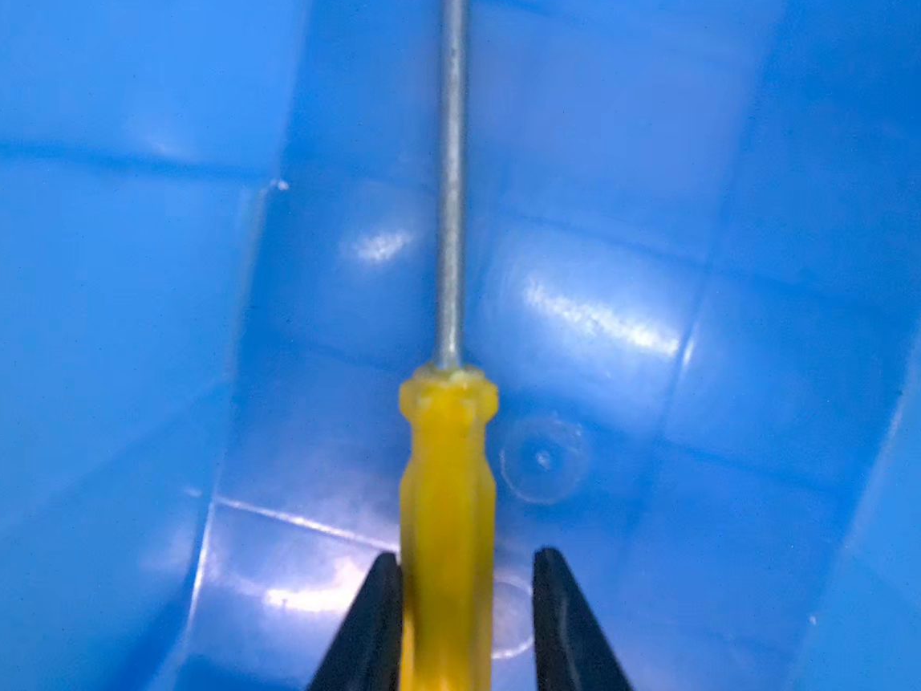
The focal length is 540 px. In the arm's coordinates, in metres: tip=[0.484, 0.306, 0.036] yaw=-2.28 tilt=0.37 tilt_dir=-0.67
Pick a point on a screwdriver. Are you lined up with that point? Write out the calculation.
Screwdriver: pixel (448, 473)
Going straight down, the gripper lands at: (442, 581)
Offset right in the picture: about 0.002 m
Offset up in the picture: about 0.020 m
Picture right, in the arm's axes = (cos(yaw), sin(yaw)) = (cos(-2.28), sin(-2.28)) = (-0.651, -0.759)
Picture up, in the arm's axes = (-sin(yaw), cos(yaw)) = (0.759, -0.651)
Move = offset right * picture right + offset up * picture up = 0.002 * (-0.651, -0.759) + 0.020 * (0.759, -0.651) = (0.014, -0.015) m
New position = tip + move = (0.484, 0.306) + (0.014, -0.015) = (0.498, 0.291) m
Distance to move = sqrt(0.014^2 + (-0.015)^2) = 0.021 m
Lined up (within 0.02 m)? 0.021 >= 0.02, so no
